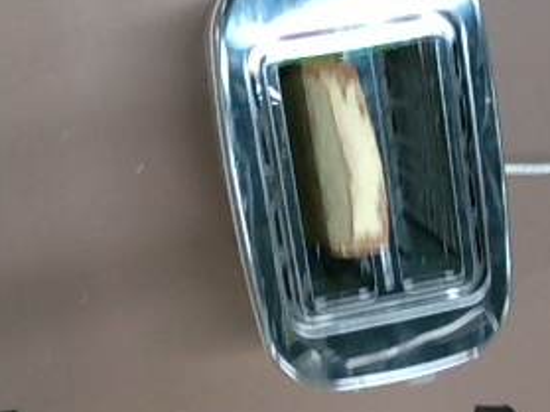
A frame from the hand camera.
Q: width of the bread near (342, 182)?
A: 4.7 centimeters
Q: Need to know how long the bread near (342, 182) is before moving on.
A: 10.9 centimeters
